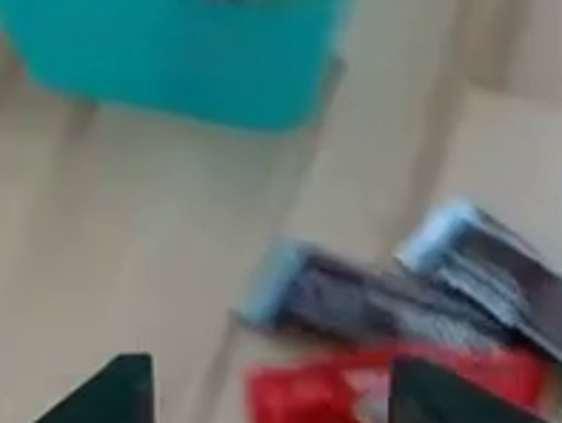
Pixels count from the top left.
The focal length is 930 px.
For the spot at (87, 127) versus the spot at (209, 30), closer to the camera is the spot at (209, 30).
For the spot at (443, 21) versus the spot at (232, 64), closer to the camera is the spot at (232, 64).
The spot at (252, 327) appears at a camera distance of 28.5 cm.
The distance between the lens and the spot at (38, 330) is 28.4 cm.
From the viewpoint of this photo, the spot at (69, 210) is 30.8 cm away.
